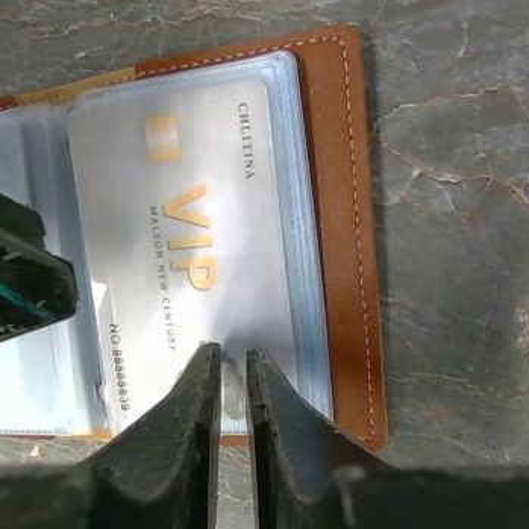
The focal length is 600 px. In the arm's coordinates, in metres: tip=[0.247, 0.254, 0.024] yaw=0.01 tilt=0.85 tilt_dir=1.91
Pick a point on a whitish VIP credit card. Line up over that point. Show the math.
Whitish VIP credit card: at (173, 165)
Spot straight below the gripper: (248, 350)
Gap right in the picture ≈ -0.015 m
Gap up in the picture ≈ 0.048 m
Picture right, in the arm's axes = (cos(yaw), sin(yaw)) = (cos(0.01), sin(0.01)) = (1.000, 0.010)
Picture up, in the arm's axes = (-sin(yaw), cos(yaw)) = (-0.010, 1.000)
Move = gap right * picture right + gap up * picture up = -0.015 * (1.000, 0.010) + 0.048 * (-0.010, 1.000) = (-0.015, 0.048) m
Target = tip + move = (0.247, 0.254) + (-0.015, 0.048) = (0.232, 0.302) m
Length of the move = sqrt((-0.015)^2 + 0.048^2) = 0.050 m
Lined up before the move (within 0.02 m)? 0.050 >= 0.02, so no
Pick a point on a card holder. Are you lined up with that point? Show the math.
Card holder: at (328, 52)
Spot straight below the gripper: (248, 350)
Gap right in the picture ≈ 0.023 m
Gap up in the picture ≈ 0.074 m
Picture right, in the arm's axes = (cos(yaw), sin(yaw)) = (cos(0.01), sin(0.01)) = (1.000, 0.010)
Picture up, in the arm's axes = (-sin(yaw), cos(yaw)) = (-0.010, 1.000)
Move = gap right * picture right + gap up * picture up = 0.023 * (1.000, 0.010) + 0.074 * (-0.010, 1.000) = (0.022, 0.074) m
Target = tip + move = (0.247, 0.254) + (0.022, 0.074) = (0.269, 0.328) m
Length of the move = sqrt(0.022^2 + 0.074^2) = 0.077 m
Lined up (within 0.02 m)? 0.077 >= 0.02, so no
